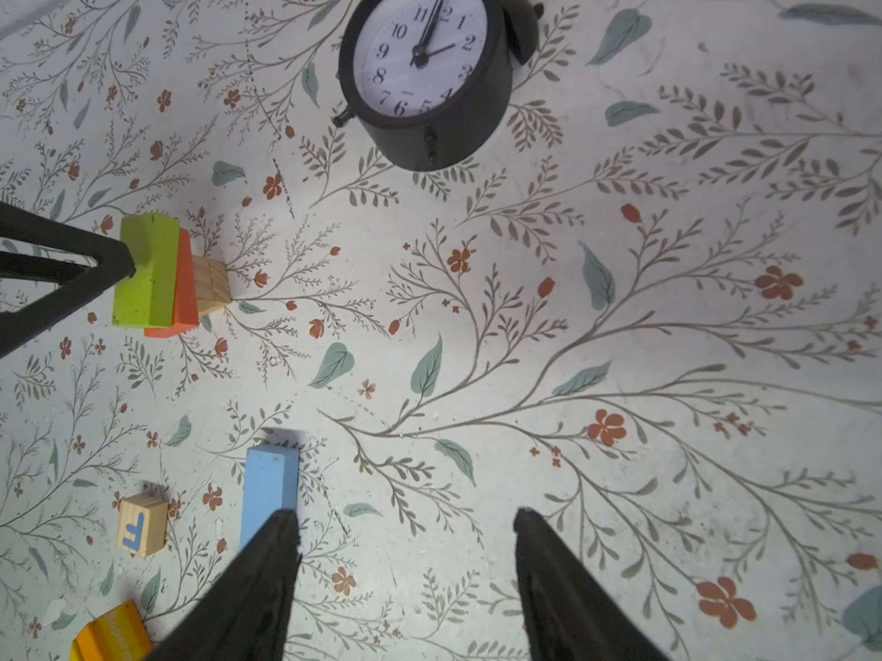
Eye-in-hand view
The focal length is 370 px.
Input: Would the blue block at column 272, row 464 be described as being to the right of the gripper? Answer yes or no.
Output: no
Input: Could you check whether the green block at column 143, row 301 is right or left of the gripper in this image?
Output: left
Input: Is the gripper to the right of the orange-red block at column 184, row 320? Answer yes or no.
Output: yes
